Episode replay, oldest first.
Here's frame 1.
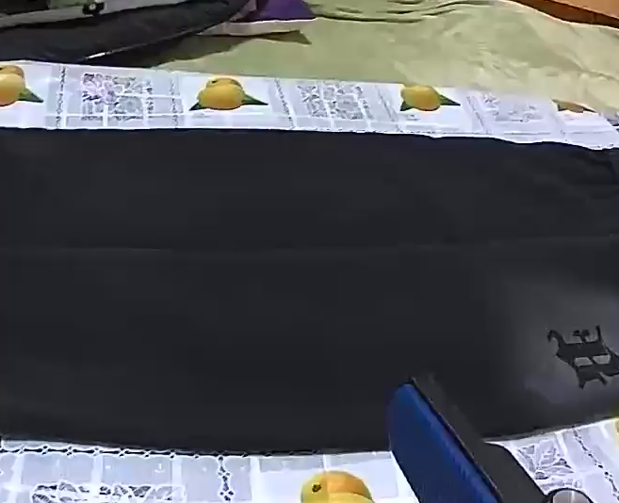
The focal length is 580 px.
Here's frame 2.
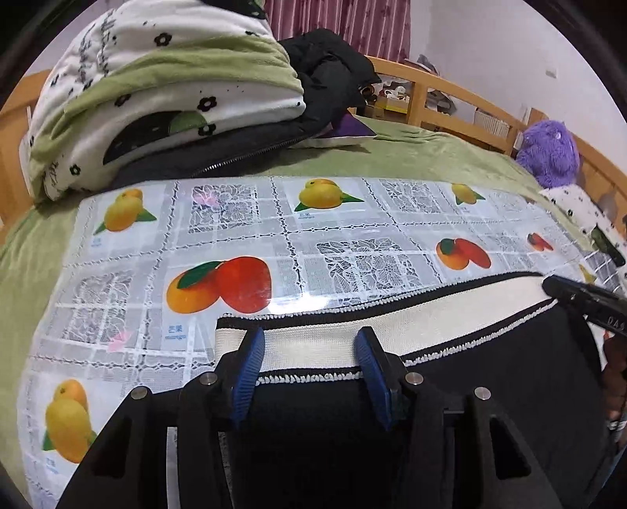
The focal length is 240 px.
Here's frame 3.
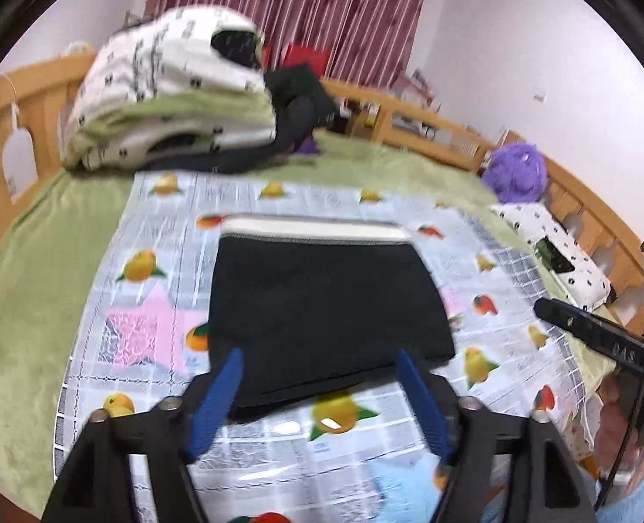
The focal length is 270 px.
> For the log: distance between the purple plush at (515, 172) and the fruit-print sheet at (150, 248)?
Around 1.495 meters.
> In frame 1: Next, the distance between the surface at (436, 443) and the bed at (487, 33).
Straight line: 1.048 meters.
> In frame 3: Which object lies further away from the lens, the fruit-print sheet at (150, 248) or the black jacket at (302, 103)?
Probably the black jacket.
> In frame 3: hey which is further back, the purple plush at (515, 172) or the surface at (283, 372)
The purple plush at (515, 172) is the more distant one.
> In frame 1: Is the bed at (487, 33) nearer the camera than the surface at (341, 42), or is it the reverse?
the surface at (341, 42)
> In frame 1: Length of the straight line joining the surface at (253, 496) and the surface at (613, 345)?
Just about 0.296 meters.
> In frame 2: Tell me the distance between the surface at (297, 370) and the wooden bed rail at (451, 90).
My estimate is 1.045 meters.
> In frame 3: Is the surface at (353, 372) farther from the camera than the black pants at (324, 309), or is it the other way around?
I think the black pants at (324, 309).
